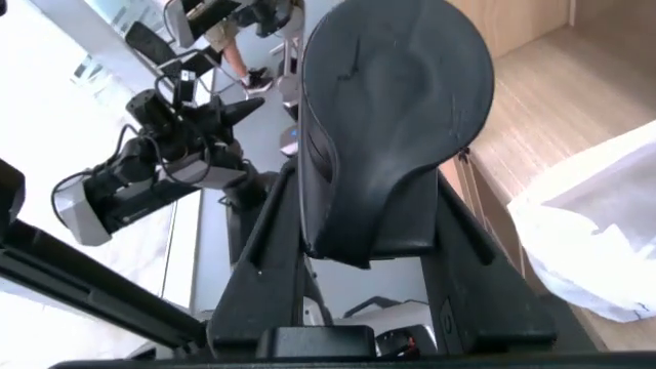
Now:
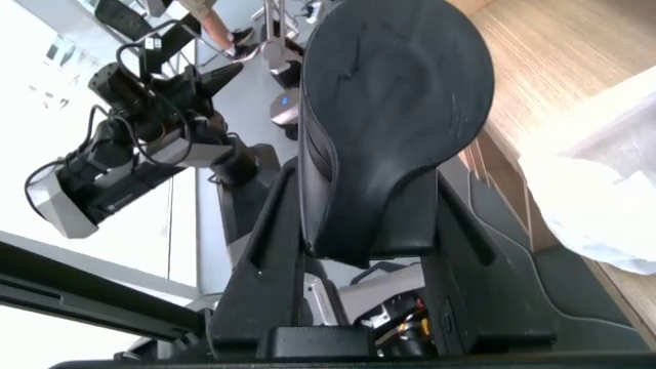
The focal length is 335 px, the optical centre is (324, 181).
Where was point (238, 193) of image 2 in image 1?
[245, 216]
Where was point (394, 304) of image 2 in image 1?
[386, 341]
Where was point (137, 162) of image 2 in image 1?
[157, 179]
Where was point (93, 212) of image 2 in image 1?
[110, 222]
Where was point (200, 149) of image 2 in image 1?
[217, 171]
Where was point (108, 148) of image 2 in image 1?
[134, 163]
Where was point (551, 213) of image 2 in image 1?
[537, 257]
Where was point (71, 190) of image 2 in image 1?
[94, 199]
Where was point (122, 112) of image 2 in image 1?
[151, 132]
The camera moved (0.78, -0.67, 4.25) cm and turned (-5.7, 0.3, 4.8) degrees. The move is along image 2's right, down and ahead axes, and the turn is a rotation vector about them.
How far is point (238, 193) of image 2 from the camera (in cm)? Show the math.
Same point in image 1: (245, 216)
Lens distortion: small
Without the rotation = (245, 216) rotated by (5.7, -0.3, -4.8) degrees = (245, 189)
Shift in x = 245 - 238 = 7 px, too small to triangulate
Depth by eye: about 67.3 cm
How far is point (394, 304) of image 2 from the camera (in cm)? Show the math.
Same point in image 1: (386, 341)
Lens distortion: small
Without the rotation = (386, 341) rotated by (5.7, -0.3, -4.8) degrees = (393, 296)
Shift in y = 296 - 304 = -8 px, too small to triangulate
Depth by eye: about 101.8 cm
